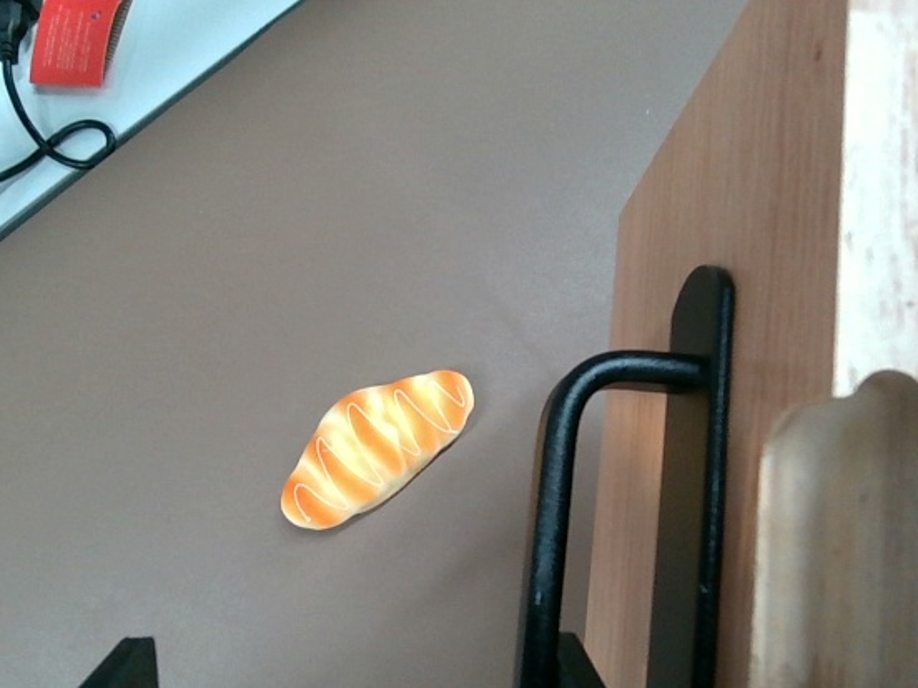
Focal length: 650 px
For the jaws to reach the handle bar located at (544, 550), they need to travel 0.04 m to the right, 0.03 m up and 0.02 m back.
